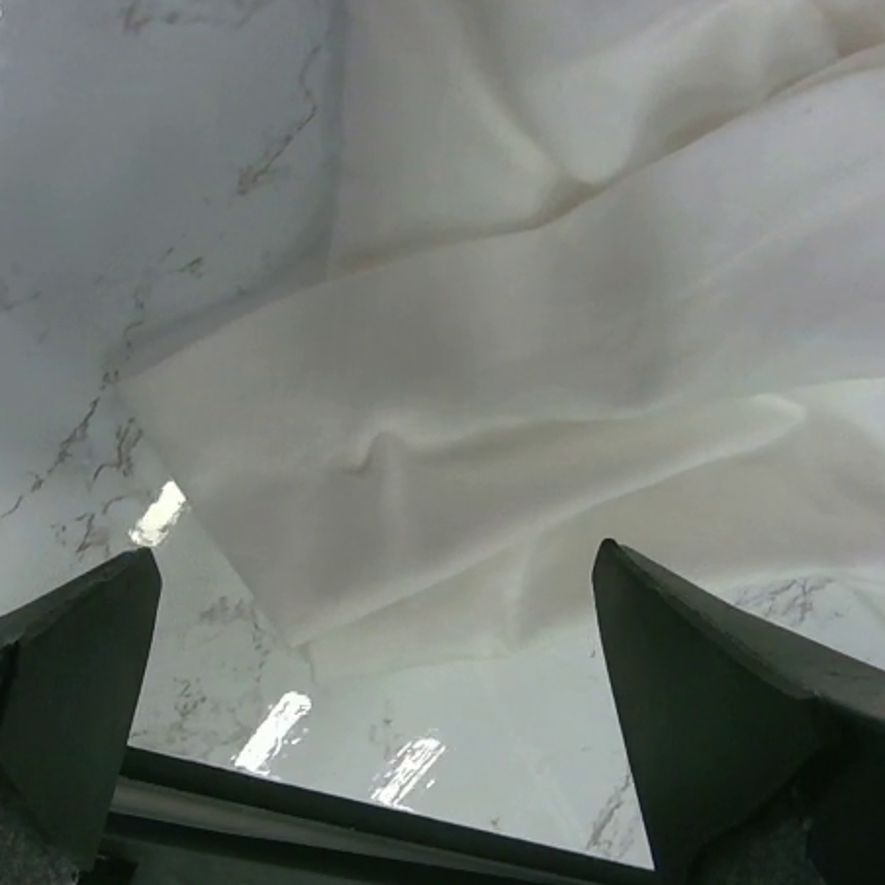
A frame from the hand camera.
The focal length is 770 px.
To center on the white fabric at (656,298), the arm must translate right.
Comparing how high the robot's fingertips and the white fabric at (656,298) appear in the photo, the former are lower.
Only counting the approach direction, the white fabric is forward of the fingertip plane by 2.5 inches.
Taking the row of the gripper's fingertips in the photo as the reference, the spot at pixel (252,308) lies above it.
